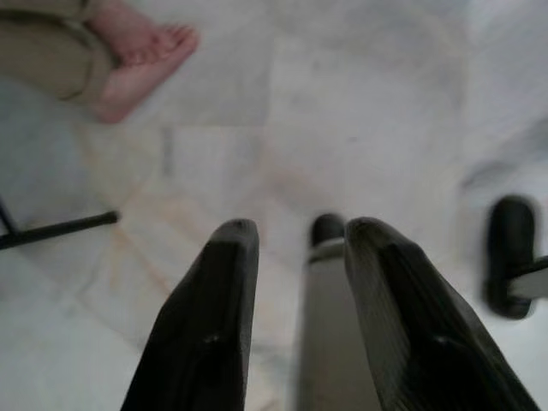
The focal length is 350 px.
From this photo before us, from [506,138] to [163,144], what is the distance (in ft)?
2.012

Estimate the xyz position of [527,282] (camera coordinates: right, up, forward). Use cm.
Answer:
(38.0, -11.8, 53.4)

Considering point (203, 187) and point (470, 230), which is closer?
point (470, 230)

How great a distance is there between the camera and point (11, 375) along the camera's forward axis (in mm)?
845

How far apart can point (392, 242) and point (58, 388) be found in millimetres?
1020

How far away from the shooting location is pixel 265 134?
631 millimetres

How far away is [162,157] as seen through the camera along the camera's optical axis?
69.7 centimetres

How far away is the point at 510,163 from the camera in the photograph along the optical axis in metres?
0.559

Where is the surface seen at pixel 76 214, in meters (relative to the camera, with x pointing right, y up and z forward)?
(-0.479, -0.020, 0.819)

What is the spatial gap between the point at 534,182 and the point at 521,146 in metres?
0.061

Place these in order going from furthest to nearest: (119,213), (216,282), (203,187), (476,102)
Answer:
(119,213) > (203,187) > (476,102) > (216,282)

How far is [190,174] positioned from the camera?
26.29 inches

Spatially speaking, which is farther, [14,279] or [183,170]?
[14,279]

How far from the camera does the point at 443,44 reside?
0.576m

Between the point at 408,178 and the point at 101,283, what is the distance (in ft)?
2.227

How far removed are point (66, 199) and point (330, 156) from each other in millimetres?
646

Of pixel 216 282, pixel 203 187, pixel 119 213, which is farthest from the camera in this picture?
pixel 119 213

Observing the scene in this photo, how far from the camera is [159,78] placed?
0.662 metres

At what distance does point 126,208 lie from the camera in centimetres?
75.0

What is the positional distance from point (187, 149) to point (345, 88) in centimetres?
31.3

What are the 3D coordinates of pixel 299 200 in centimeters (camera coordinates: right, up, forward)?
(3.6, 0.9, 62.1)

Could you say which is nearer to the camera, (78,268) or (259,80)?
(259,80)

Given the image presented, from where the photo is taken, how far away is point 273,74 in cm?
62.8
